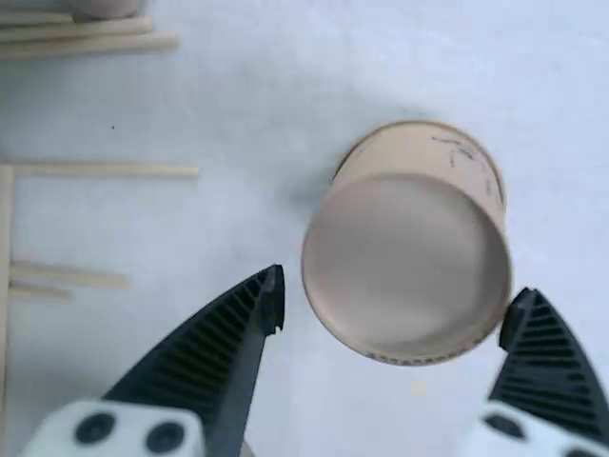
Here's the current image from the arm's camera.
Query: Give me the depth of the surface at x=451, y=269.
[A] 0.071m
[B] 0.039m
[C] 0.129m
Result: [C] 0.129m
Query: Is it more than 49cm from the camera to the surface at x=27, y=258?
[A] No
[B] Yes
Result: [A] No
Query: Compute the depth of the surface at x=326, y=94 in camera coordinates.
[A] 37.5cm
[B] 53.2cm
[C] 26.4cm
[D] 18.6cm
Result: [D] 18.6cm
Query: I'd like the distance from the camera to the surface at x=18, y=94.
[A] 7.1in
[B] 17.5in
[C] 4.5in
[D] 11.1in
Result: [A] 7.1in
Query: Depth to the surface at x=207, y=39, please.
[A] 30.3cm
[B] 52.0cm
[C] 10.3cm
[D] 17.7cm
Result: [D] 17.7cm
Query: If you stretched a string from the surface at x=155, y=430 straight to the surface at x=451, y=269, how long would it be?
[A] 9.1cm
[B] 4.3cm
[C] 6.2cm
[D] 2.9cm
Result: [A] 9.1cm
